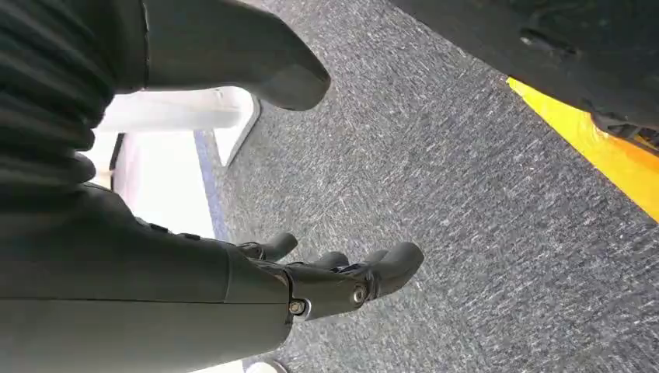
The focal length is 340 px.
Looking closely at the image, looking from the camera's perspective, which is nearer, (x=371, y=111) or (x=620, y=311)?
(x=620, y=311)

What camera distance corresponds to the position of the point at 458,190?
24.89 inches

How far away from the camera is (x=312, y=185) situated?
971 mm

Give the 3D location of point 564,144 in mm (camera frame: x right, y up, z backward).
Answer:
(360, 68, -511)

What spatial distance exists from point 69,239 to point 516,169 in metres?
0.594

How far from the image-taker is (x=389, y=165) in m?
0.760

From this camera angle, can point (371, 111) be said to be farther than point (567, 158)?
Yes

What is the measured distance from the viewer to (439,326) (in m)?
0.642

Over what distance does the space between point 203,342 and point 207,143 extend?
154.0 cm

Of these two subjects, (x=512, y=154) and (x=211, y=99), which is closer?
(x=512, y=154)

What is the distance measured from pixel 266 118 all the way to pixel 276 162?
0.614ft

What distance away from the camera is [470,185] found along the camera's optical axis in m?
0.616

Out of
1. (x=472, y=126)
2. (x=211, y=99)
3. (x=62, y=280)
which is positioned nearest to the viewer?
(x=62, y=280)

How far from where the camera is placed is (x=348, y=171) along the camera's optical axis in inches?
33.95

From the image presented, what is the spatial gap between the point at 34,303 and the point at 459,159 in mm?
621

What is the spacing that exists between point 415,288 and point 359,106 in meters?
0.453

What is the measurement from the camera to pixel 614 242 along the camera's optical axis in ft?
1.502

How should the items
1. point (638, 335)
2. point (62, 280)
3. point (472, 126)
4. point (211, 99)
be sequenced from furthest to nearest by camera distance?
point (211, 99)
point (472, 126)
point (638, 335)
point (62, 280)

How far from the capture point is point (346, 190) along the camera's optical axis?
86.3cm

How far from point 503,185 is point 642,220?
7.20 inches

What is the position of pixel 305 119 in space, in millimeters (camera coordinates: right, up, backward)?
(-73, 210, -1014)

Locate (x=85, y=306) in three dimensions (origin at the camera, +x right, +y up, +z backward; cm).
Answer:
(-13.3, -6.4, -18.1)

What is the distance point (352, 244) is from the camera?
831 millimetres
